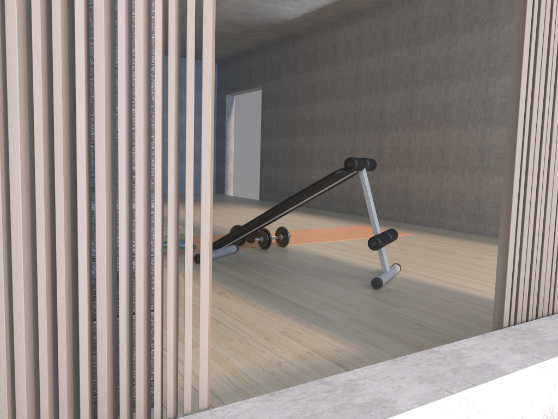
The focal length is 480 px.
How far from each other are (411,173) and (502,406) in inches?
197

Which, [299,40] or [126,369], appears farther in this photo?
[299,40]

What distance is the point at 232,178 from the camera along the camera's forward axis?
10204 millimetres

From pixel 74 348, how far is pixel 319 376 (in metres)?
1.01

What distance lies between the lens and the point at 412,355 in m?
1.14

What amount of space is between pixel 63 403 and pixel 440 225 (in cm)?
524

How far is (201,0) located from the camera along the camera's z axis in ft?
20.5

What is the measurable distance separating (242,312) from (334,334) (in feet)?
1.57

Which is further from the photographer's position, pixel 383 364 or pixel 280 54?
pixel 280 54

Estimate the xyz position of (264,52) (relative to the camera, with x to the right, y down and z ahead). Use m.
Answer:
(-0.26, -2.81, 8.63)

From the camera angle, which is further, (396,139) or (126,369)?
(396,139)

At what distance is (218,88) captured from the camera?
10252 mm

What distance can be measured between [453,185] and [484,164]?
43 cm

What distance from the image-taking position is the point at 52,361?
76 centimetres

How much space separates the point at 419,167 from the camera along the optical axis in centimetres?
575

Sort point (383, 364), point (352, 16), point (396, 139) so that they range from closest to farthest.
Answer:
point (383, 364) < point (396, 139) < point (352, 16)

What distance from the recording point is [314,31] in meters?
7.39

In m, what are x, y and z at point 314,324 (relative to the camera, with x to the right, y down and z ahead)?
(0.16, 0.51, 2.14)

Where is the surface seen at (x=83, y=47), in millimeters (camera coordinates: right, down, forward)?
(-291, -241, 719)

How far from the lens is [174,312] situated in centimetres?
85

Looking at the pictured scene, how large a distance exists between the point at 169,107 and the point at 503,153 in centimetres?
473

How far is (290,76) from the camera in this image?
7.97m

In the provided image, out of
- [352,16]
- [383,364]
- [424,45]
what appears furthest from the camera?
[352,16]
